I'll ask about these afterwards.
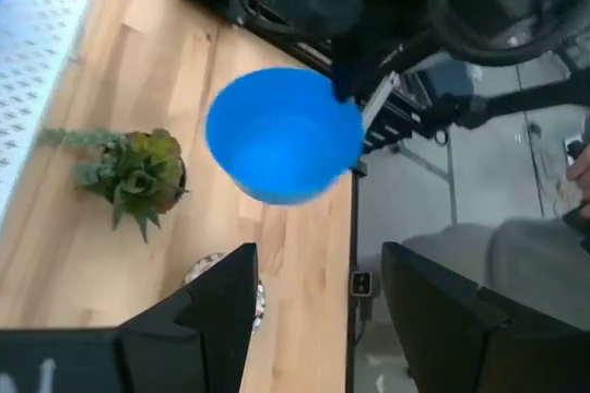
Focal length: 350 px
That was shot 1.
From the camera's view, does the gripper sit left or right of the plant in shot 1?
right
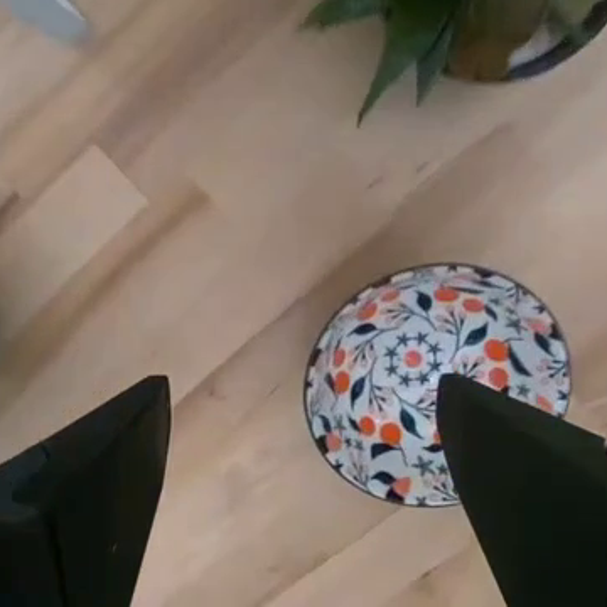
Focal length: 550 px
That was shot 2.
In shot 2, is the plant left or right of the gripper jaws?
right
